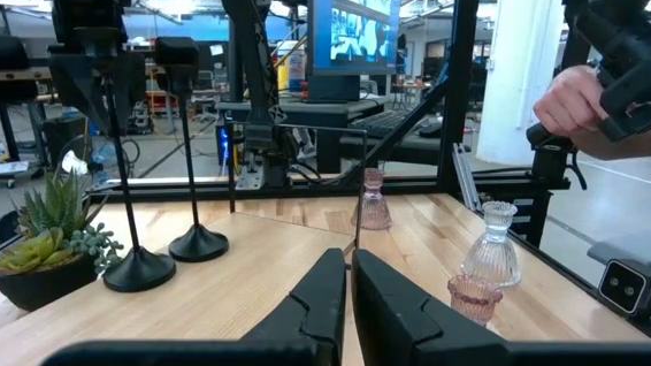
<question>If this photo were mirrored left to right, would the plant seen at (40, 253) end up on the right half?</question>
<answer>yes</answer>
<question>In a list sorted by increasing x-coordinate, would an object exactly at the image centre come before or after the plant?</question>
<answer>after</answer>
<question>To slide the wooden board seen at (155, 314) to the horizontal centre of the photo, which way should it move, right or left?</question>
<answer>right</answer>
